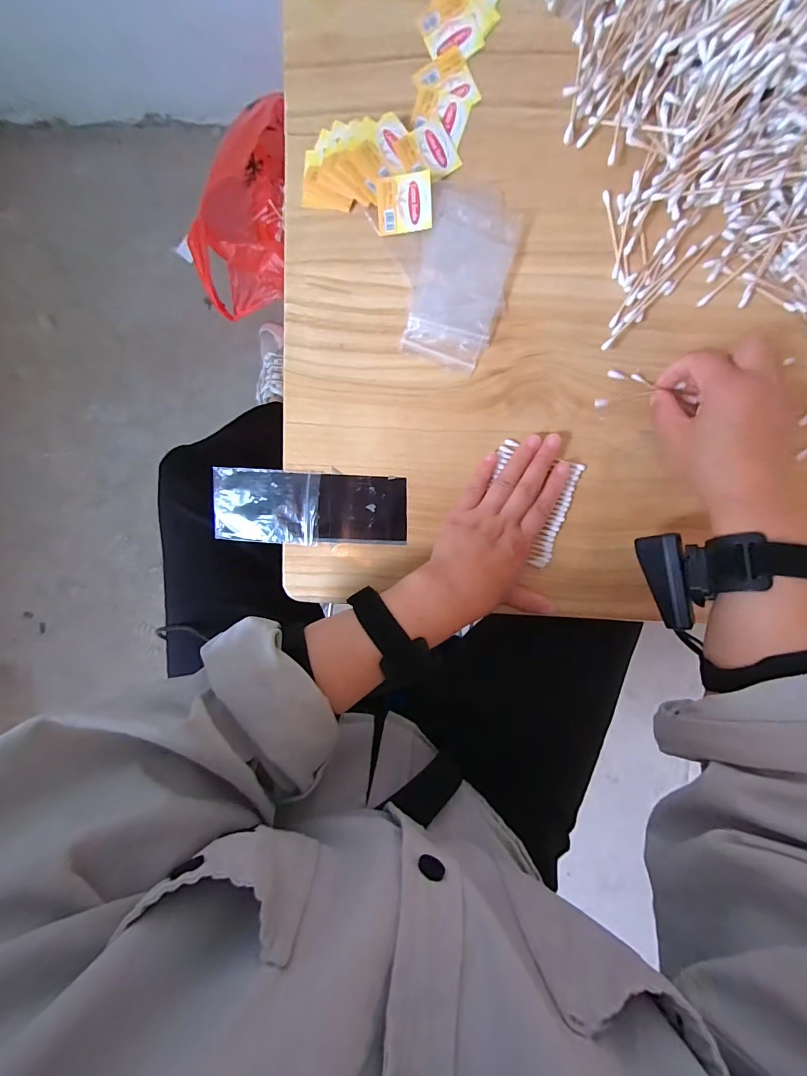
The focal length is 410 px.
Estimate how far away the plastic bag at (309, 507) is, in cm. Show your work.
Endpoints: (212, 503), (406, 514)
Real size ~ 17.5 cm
Size in the image = sqrt((406 - 212)**2 + (514 - 503)**2) = 194 px
Distance = focal length * real size / size in the image = 410 * 17.5 / 194 = 37.0 cm
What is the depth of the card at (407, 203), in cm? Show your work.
Endpoints: (404, 173), (404, 234)
Real size ~ 4.8 cm
Size in the image = 234 - 173 = 61 px
Distance = focal length * real size / size in the image = 410 * 4.8 / 61 = 32.3 cm
